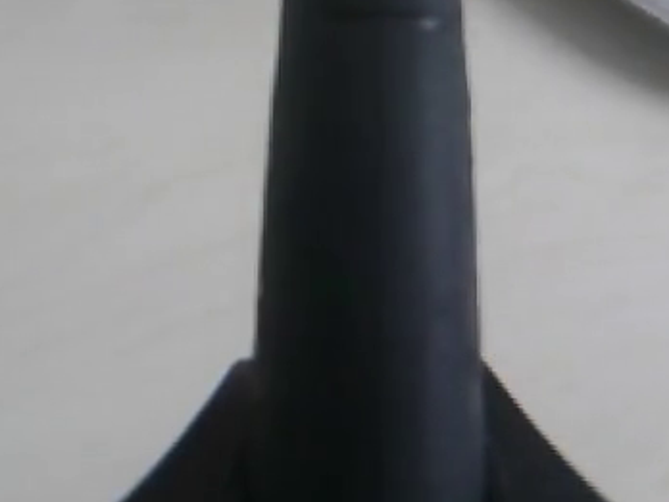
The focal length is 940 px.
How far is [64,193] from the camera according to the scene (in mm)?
242

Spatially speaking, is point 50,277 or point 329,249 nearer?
point 329,249

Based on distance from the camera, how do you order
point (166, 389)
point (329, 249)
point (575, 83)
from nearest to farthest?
point (329, 249) → point (166, 389) → point (575, 83)

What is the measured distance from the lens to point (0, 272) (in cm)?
23.3

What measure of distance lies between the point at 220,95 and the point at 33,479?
0.349ft

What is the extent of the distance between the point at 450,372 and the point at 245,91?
0.613 ft

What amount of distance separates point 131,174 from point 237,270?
38mm

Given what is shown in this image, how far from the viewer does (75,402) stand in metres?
0.23

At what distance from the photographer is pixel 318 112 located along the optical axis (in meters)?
0.09

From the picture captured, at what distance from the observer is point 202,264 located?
0.24 meters

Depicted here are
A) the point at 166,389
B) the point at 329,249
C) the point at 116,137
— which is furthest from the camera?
the point at 116,137

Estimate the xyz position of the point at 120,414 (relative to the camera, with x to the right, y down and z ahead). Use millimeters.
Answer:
(-49, 37, 225)

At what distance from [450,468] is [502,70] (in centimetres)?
20.6

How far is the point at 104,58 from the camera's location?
0.840 ft

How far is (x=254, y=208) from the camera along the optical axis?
24.6cm

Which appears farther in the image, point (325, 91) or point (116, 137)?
point (116, 137)

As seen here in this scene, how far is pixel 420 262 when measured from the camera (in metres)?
0.08

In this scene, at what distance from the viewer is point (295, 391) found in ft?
0.27

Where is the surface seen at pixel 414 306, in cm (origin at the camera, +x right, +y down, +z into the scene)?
(0.7, 0.5, 8.1)

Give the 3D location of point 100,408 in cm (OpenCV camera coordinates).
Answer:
(-5.4, 3.6, 22.5)

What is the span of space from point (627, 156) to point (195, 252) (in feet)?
0.41

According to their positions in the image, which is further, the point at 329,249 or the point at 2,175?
the point at 2,175
